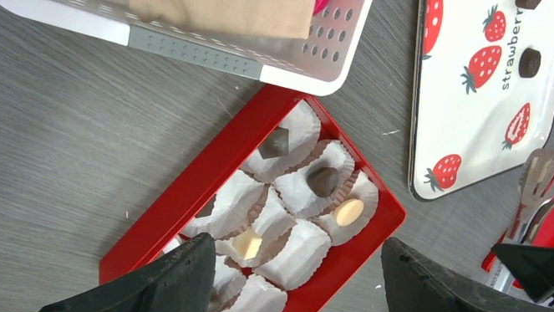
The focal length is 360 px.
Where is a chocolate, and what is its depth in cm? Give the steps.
Location: (322, 181)
Edges: (311, 189), (338, 175)
Size in the image = sqrt((338 - 311)^2 + (189 - 175)^2) = 30 px
Actual size: about 3.2 cm
Distance from the camera = focal length * actual size / size in the image = 360 * 3.2 / 30 = 38.4 cm
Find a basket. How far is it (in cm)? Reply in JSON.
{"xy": [267, 63], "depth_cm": 24.0}
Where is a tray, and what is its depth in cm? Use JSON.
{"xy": [481, 115], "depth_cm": 46.7}
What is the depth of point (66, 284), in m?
0.32
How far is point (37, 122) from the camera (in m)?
0.26
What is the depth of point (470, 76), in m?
0.43
